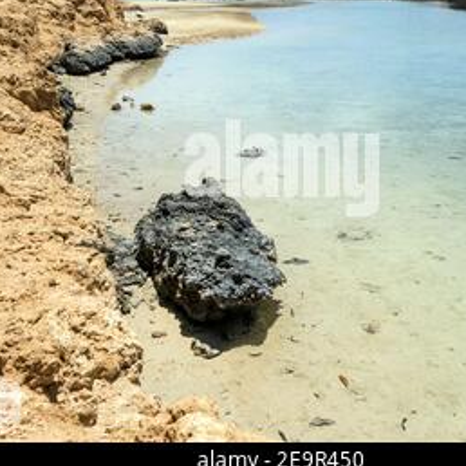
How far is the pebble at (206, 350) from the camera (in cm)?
552.7
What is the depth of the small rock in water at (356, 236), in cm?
792.4
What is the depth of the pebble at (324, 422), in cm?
475.0
